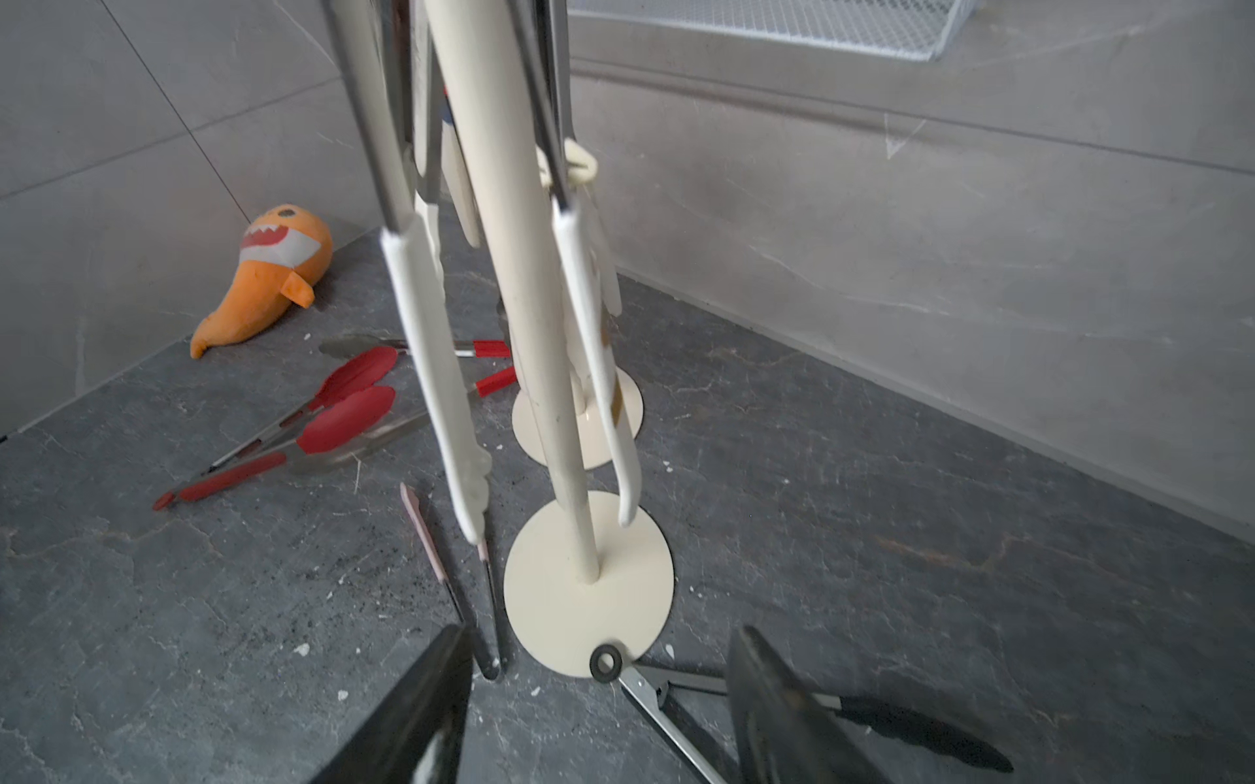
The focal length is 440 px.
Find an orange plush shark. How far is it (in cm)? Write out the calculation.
Location: (285, 246)
Endpoints: (241, 341), (307, 212)
Apparent size = sqrt((307 - 241)^2 + (341 - 212)^2) = 145 px
True size ≈ 18.1 cm
Distance = focal length * true size / apparent size = 440 * 18.1 / 145 = 54.9 cm
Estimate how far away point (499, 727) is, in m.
0.304
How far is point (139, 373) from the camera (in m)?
0.550
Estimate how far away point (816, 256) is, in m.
0.460
